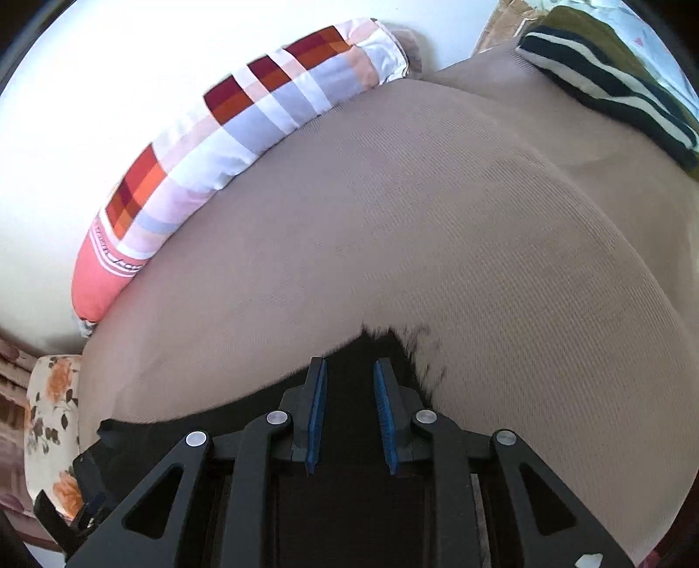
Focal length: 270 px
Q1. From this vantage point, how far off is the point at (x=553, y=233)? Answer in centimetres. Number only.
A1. 14

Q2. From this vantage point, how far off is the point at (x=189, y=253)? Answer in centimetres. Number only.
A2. 34

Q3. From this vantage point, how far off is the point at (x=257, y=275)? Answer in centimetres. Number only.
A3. 25

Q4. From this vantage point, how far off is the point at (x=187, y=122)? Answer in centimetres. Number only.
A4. 27

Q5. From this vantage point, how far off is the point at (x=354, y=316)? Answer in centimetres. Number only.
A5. 18

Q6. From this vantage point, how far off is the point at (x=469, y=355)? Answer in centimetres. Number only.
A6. 14

